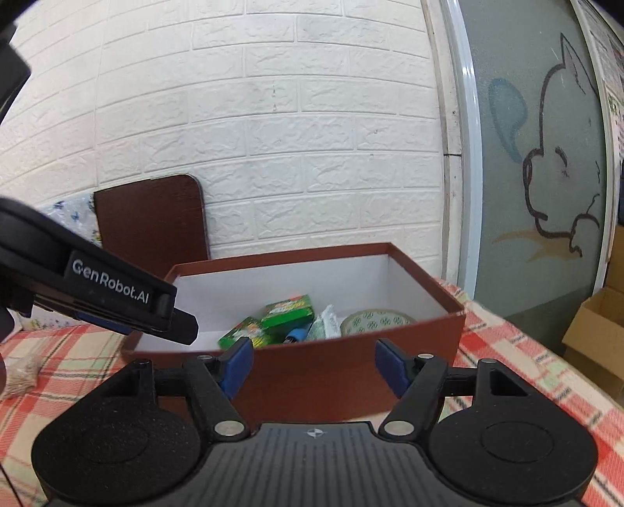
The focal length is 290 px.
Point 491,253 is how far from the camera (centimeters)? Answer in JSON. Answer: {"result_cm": 62.2}
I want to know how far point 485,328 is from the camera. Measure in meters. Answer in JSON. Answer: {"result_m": 0.345}
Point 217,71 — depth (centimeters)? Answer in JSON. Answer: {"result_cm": 40.4}
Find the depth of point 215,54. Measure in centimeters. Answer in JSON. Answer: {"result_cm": 39.2}
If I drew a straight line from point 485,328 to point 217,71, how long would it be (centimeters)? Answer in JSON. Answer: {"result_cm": 60.4}
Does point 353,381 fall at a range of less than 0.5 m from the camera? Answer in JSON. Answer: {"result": true}
